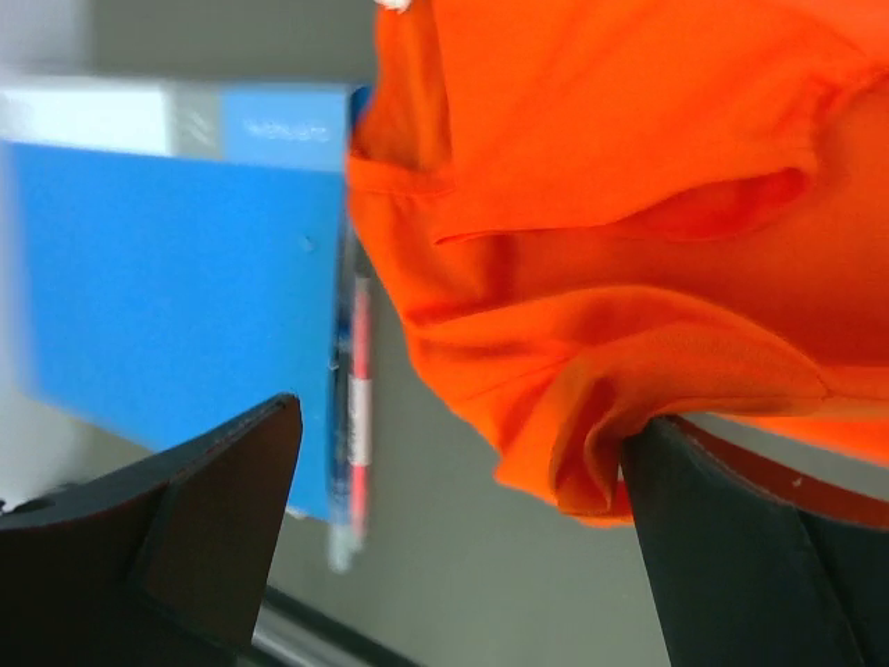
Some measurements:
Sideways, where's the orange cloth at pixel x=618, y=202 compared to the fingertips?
right by 0.061 m
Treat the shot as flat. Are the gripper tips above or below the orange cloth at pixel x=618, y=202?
below
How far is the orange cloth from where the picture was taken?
around 0.202 m
